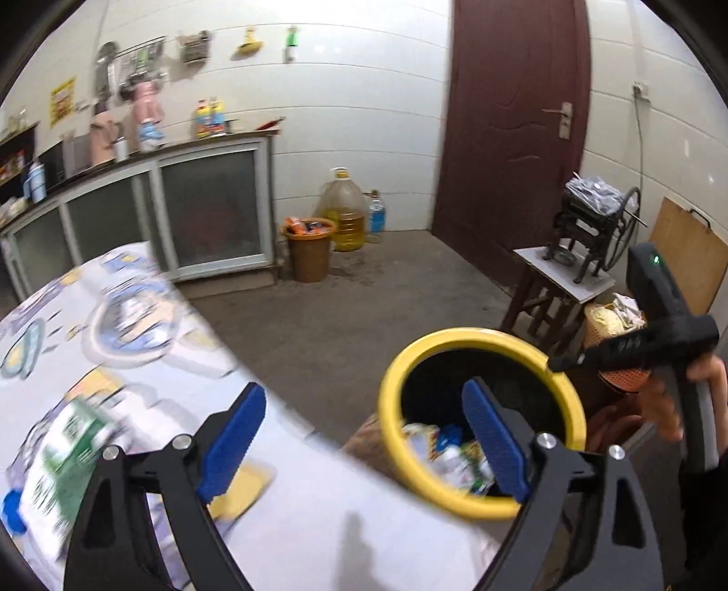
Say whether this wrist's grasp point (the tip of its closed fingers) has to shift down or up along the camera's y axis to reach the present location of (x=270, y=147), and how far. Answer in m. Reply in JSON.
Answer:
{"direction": "up", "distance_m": 0.695}

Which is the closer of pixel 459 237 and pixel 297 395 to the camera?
pixel 297 395

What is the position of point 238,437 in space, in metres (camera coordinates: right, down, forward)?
(-0.044, 0.044, 0.083)

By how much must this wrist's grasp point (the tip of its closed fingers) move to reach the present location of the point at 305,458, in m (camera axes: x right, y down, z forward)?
(-0.044, 0.079, 0.059)

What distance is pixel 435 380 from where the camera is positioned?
411 mm

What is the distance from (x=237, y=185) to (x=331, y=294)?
67.1 centimetres

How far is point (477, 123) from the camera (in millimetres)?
1331

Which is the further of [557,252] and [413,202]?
[413,202]

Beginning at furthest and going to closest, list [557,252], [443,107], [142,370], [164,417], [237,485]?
[443,107] → [557,252] → [142,370] → [164,417] → [237,485]

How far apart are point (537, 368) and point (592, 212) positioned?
0.63 metres

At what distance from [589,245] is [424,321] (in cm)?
76.2

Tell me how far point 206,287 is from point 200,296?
0.200ft

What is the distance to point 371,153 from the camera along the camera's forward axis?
1645 millimetres

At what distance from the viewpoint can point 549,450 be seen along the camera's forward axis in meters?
0.06

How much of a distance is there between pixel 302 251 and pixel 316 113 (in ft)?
2.96

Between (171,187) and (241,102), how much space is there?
735 mm

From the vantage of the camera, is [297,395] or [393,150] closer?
[297,395]

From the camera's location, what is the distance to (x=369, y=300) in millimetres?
1320

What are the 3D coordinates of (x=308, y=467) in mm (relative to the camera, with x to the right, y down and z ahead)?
(-42, 118, 182)

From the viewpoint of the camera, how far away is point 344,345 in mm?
1071

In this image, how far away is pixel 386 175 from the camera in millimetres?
1773

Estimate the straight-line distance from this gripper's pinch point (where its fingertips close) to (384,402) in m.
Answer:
0.18

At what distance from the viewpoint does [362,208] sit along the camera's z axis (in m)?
1.66

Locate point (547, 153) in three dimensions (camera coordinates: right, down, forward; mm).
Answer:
(869, -743, 965)

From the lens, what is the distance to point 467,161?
1523 mm

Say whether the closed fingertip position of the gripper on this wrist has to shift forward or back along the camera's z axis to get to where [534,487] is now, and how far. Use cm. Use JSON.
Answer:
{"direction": "back", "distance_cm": 7.8}

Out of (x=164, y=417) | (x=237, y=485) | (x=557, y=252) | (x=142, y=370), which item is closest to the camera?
(x=237, y=485)
